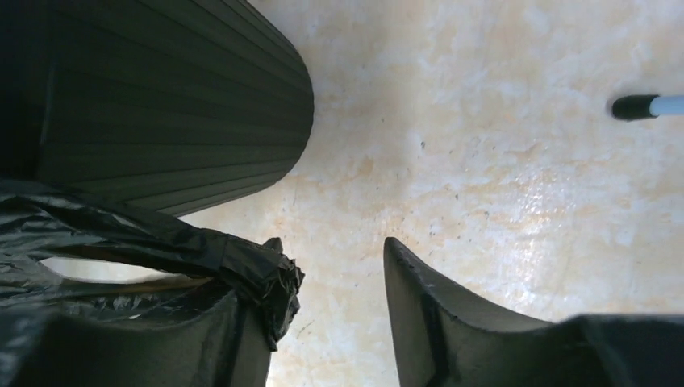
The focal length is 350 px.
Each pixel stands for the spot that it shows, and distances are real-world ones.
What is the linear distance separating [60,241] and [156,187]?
0.085 meters

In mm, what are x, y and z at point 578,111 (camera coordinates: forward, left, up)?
(280, -192, 68)

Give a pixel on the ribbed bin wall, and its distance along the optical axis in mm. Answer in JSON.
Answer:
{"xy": [161, 105], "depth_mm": 156}

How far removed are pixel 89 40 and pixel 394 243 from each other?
0.425ft

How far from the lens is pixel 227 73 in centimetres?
19.9

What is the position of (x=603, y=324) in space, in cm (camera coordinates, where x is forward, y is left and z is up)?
(3.3, -2.5, -1.2)

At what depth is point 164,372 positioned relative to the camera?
5.2 cm

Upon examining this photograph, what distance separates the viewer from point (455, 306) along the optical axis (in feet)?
0.250

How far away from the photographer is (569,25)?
277 mm

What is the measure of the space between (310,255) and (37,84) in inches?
11.23

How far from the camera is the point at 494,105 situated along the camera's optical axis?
299 millimetres

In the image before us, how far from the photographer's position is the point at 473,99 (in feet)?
0.997

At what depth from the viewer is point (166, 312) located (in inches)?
2.78

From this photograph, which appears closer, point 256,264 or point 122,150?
point 256,264

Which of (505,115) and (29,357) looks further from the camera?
(505,115)

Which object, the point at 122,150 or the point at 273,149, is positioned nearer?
the point at 122,150

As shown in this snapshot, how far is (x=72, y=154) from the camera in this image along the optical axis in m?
0.121

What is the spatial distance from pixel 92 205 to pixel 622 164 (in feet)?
1.125
